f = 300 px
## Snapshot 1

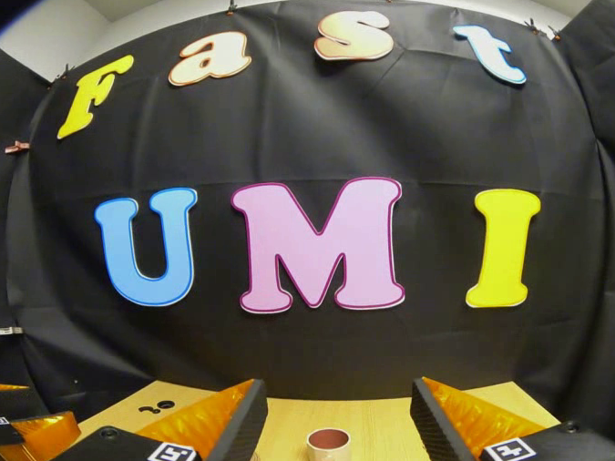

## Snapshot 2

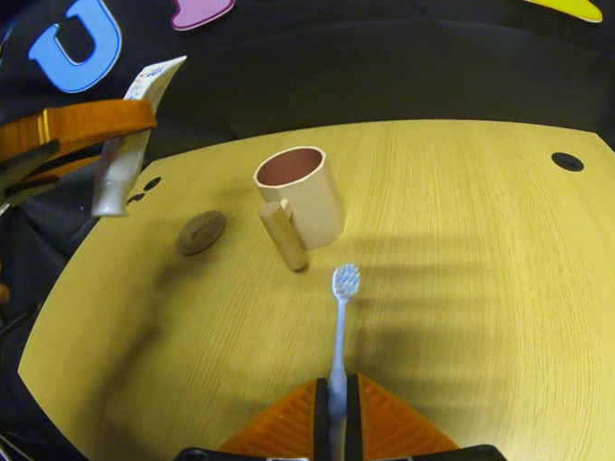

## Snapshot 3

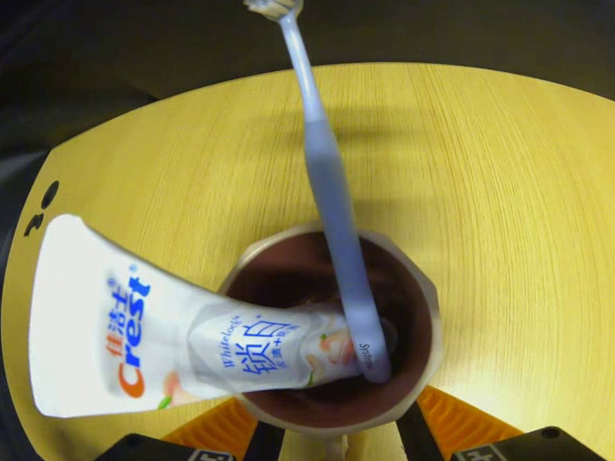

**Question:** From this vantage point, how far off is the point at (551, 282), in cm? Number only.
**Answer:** 13.8

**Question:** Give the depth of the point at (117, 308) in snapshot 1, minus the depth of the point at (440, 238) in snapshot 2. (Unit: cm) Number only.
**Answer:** 38.2

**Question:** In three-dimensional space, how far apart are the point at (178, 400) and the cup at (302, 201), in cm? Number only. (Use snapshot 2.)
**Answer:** 26.4

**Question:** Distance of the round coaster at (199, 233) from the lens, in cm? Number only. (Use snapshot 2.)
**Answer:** 41.2

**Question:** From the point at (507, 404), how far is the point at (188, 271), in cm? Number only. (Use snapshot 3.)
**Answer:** 24.6

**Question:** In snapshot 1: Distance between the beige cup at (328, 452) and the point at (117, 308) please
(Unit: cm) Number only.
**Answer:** 67.3

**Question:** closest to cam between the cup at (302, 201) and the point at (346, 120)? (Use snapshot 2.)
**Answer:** cup at (302, 201)

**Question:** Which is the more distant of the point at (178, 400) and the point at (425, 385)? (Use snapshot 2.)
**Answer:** point at (178, 400)

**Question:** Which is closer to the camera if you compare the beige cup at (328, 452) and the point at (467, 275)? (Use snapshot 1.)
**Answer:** beige cup at (328, 452)

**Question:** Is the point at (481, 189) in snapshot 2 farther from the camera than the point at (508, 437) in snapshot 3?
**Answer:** yes

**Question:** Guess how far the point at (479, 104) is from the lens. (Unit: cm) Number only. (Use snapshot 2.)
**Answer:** 38.7

